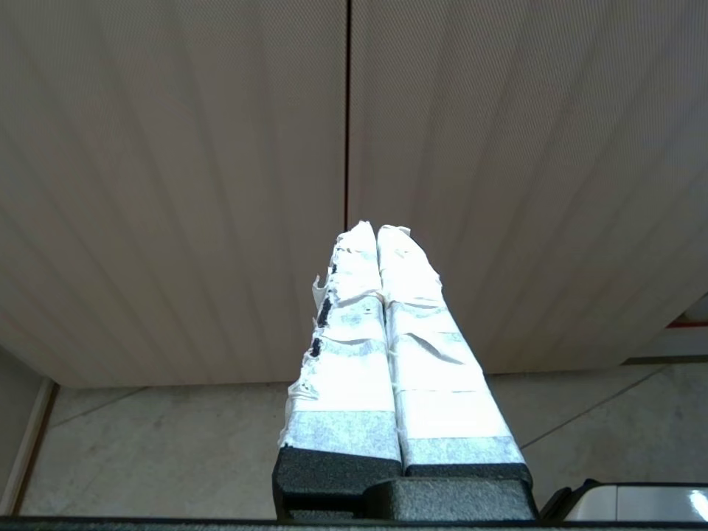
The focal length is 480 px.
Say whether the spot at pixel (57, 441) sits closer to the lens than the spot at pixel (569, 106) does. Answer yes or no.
no

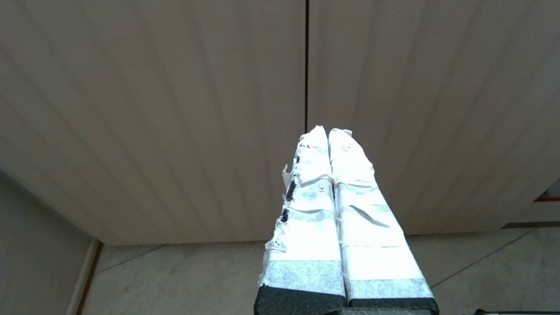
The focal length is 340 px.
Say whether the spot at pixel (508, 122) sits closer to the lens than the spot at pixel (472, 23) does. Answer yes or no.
no

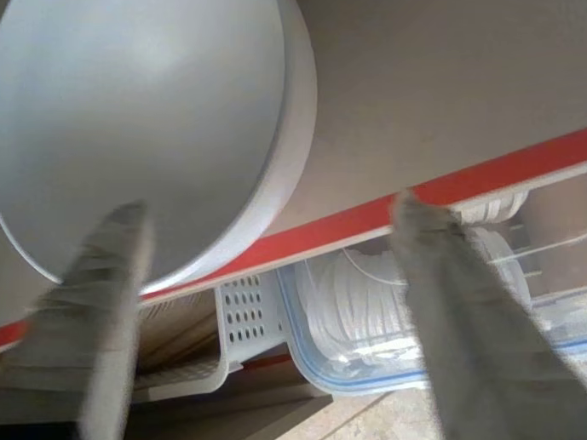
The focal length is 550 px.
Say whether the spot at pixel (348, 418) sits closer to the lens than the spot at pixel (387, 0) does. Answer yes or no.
no

